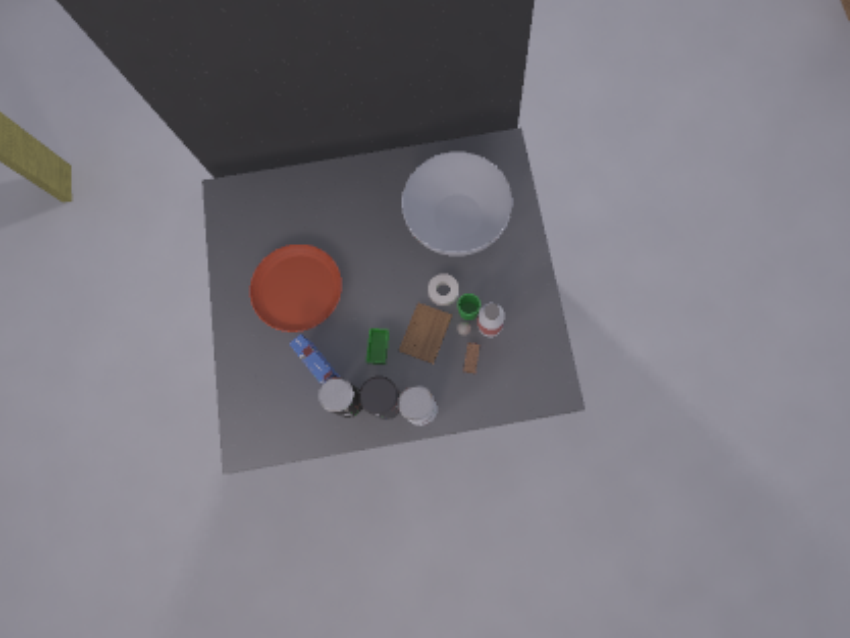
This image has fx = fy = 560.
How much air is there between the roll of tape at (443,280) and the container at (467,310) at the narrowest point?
15 millimetres
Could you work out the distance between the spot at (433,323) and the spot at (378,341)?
123 millimetres
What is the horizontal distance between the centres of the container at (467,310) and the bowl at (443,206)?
220 millimetres
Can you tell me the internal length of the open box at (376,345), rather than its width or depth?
66 millimetres
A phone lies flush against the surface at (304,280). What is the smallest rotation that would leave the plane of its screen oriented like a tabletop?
0 deg
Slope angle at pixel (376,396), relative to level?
0 deg
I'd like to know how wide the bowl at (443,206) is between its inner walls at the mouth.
229 millimetres
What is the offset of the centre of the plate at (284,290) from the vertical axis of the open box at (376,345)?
221 millimetres
